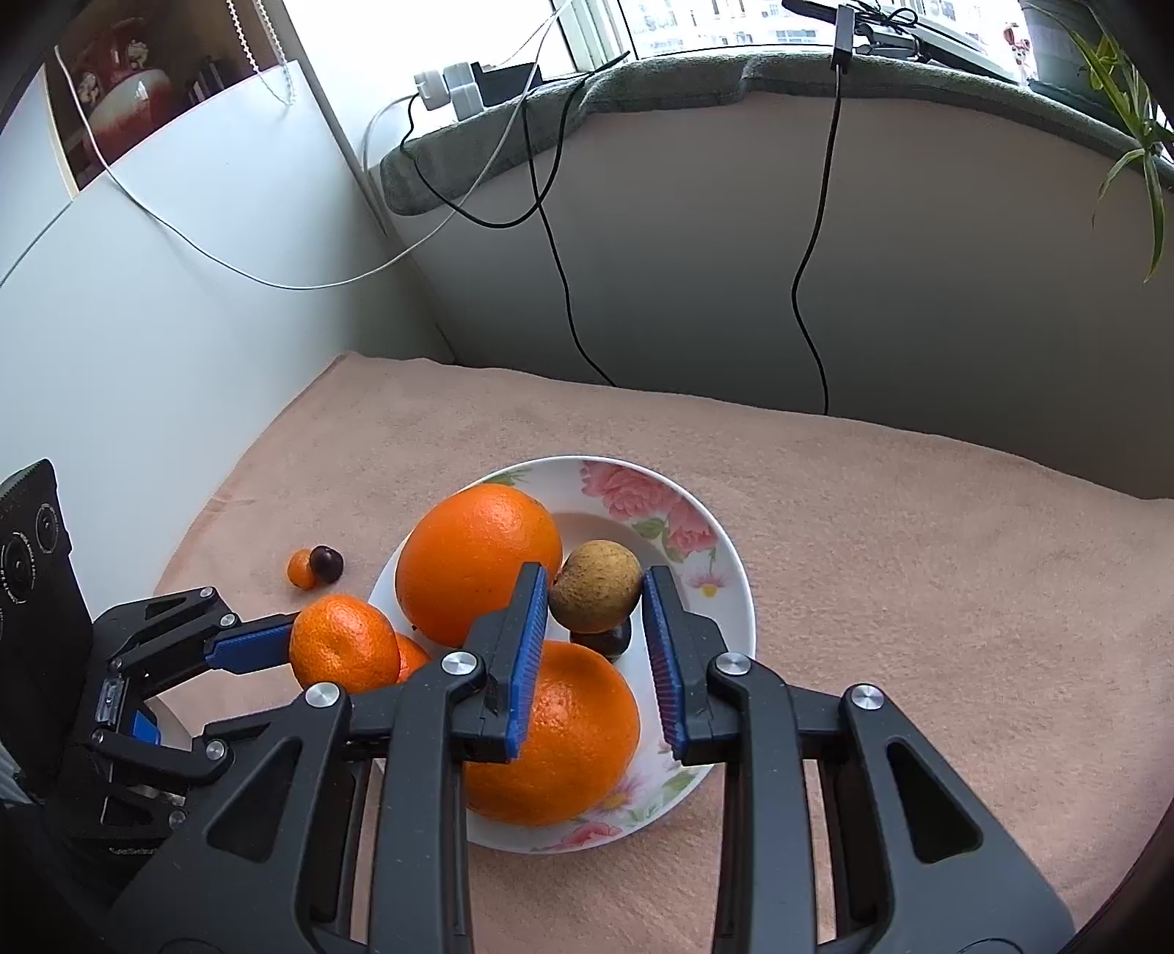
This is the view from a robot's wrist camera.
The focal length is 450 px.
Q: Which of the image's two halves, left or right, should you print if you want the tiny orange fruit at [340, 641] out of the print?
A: right
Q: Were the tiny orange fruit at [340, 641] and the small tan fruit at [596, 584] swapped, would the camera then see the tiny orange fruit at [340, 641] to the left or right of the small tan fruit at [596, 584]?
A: right
